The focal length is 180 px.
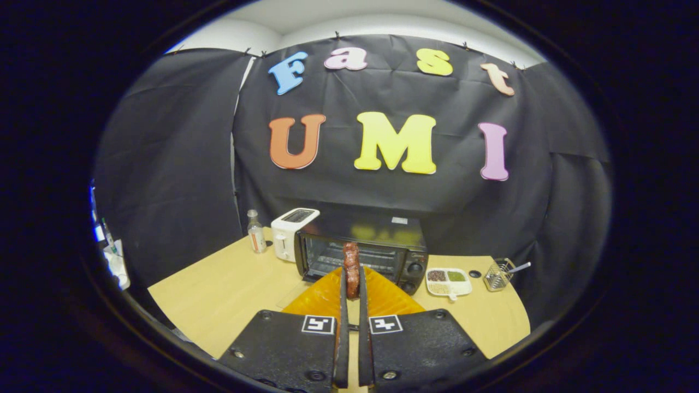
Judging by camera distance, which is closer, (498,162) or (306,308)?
(306,308)

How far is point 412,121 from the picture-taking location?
26.50 inches

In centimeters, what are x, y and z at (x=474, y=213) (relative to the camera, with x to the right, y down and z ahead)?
(54.6, 7.7, 66.4)

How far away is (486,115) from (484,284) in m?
0.837

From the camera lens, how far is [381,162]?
728 mm

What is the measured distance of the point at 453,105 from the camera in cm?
60.8

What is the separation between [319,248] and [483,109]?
100.3cm

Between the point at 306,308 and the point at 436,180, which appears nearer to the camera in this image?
the point at 306,308

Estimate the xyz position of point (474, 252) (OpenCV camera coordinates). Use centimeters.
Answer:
(60.2, 31.1, 69.0)

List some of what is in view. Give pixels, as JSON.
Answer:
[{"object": "toaster oven", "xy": [362, 252]}]

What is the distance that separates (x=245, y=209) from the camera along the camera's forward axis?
91.6cm

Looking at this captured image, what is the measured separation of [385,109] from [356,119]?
14.2 centimetres

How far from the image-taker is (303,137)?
30.15 inches

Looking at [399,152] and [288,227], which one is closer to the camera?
[288,227]

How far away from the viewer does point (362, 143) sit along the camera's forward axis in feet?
2.402

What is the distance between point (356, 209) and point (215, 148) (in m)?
0.873

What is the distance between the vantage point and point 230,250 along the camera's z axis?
1.817 ft

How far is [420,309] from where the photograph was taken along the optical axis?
0.072 meters
